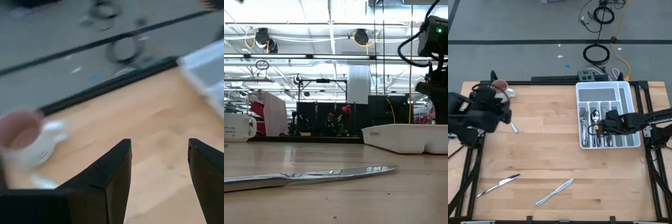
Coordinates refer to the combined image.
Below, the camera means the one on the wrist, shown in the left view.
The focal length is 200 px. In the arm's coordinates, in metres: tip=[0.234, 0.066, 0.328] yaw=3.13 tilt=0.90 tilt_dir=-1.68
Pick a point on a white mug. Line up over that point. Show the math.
White mug: pixel (25, 134)
Spot straight below the gripper: (125, 212)
Error right in the picture ~ -0.229 m
Error up in the picture ~ 0.155 m
Picture right, in the arm's axes = (cos(yaw), sin(yaw)) = (cos(3.13), sin(3.13)) = (-1.000, 0.012)
Picture up, in the arm's axes = (-sin(yaw), cos(yaw)) = (-0.012, -1.000)
Move = error right * picture right + error up * picture up = -0.229 * (-1.000, 0.012) + 0.155 * (-0.012, -1.000) = (0.227, -0.158) m
Target = tip + move = (0.234, 0.066) + (0.227, -0.158) = (0.461, -0.092) m
Length of the move = sqrt(0.227**2 + (-0.158)**2) = 0.277 m
Lined up before moving (within 0.02 m)? 0.277 >= 0.02, so no
